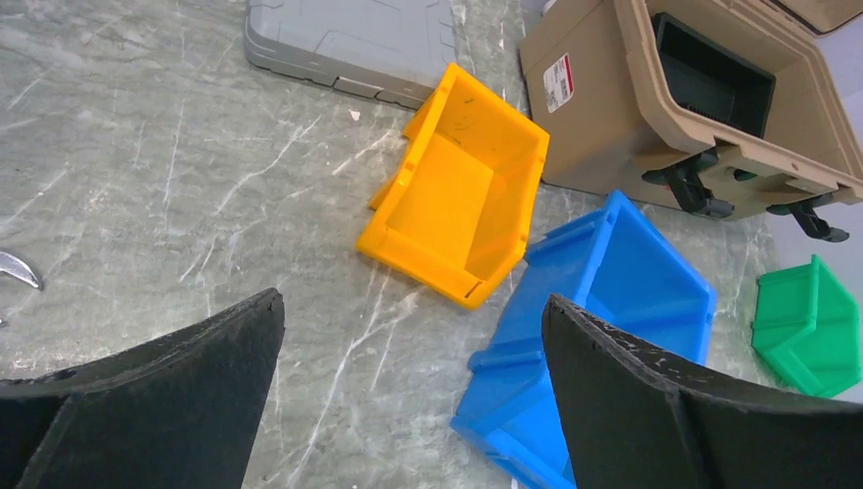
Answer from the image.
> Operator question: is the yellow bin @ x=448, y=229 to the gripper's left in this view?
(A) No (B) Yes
(A)
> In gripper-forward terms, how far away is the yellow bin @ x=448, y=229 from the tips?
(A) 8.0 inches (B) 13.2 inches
(A)
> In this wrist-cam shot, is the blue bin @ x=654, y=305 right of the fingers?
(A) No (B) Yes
(B)
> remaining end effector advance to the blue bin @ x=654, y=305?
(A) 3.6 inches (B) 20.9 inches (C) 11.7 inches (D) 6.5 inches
(D)
